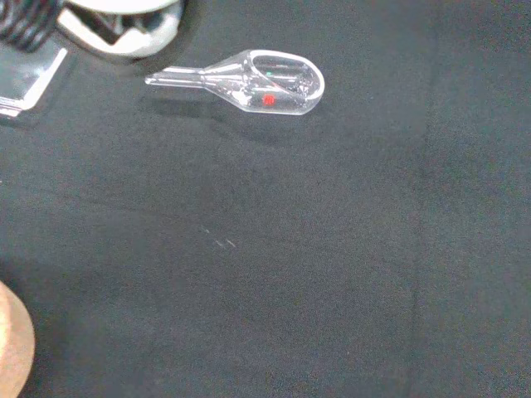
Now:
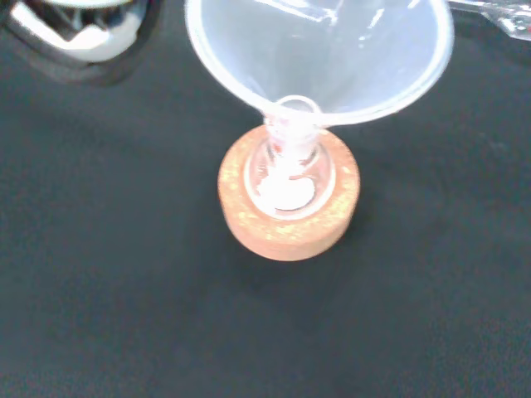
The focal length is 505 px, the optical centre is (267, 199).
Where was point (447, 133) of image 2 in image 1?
[167, 233]
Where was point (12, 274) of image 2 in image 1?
out of view
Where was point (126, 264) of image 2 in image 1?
out of view
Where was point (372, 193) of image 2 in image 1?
[63, 329]
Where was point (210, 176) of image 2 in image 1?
out of view
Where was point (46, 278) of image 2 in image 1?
out of view
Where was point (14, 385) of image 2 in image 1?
out of view
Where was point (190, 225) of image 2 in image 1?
out of view
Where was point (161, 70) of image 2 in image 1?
out of view
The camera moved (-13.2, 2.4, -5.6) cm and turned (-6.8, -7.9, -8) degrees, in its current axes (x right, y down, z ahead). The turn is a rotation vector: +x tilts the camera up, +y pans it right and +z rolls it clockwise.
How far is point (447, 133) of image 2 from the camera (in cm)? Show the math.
In image 1: (167, 233)
Lens distortion: small
With the camera's turn undone = (167, 233) rotated by (6.8, 7.9, 8) degrees = (238, 164)
Parallax in x = 238 − 447 = -209 px
Pixels from centre = 238 − 267 = -29 px
Depth = (focal length × move right − pixels from centre × move ahead) / parallax = (505 × (-13.2) − (-29) × (-5.6)) / (-209) = (-6666 − 162.4) / (-209) = -6828.4 / (-209) = 32.7 cm
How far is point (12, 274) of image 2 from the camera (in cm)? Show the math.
In image 1: out of view, so can't triangulate
Estimated depth ≈ 29.7 cm
